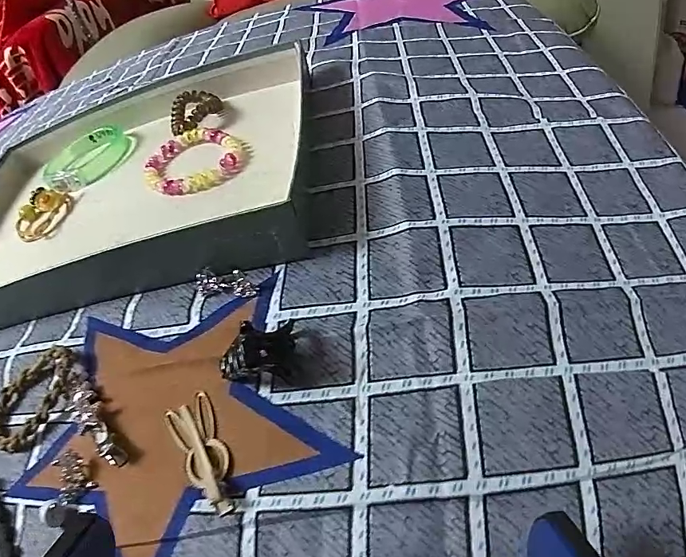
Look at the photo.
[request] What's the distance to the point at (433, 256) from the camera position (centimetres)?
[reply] The point at (433, 256) sits about 21.9 cm away.
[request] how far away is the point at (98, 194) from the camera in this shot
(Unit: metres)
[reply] It's roughly 0.320 m from the lens.
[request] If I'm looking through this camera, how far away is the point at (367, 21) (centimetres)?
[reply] 45.3 cm from the camera.
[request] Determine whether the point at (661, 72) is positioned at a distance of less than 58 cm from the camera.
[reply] nope
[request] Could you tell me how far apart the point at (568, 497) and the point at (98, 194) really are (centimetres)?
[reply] I'd say 33.7 cm.
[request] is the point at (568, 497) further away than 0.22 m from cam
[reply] nope
